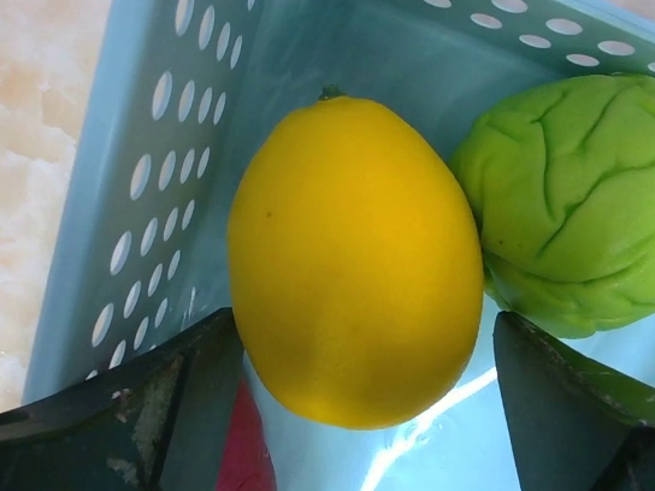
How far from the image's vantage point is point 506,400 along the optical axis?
131 mm

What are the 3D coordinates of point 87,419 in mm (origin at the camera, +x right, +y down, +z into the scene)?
(-33, 24, 74)

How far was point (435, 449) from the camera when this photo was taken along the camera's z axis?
189 mm

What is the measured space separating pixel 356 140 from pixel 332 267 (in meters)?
0.027

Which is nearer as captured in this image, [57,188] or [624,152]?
[624,152]

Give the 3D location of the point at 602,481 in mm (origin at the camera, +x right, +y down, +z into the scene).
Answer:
(42, 36, 75)

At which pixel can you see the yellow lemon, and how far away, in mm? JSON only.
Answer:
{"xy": [352, 258], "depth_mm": 104}

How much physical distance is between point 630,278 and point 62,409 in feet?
0.365

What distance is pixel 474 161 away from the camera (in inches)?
4.85

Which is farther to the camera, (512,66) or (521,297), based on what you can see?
(512,66)

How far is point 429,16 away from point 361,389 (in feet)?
0.353

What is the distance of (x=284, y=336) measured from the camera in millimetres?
110

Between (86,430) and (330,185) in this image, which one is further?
(330,185)

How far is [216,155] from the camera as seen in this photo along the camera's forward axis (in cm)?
15.5

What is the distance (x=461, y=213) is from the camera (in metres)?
0.116

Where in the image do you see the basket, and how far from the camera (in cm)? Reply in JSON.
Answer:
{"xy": [147, 173], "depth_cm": 10.2}

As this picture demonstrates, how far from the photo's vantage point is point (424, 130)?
16.3 centimetres

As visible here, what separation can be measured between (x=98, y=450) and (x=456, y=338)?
0.239ft

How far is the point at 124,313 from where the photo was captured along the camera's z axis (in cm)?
11.6
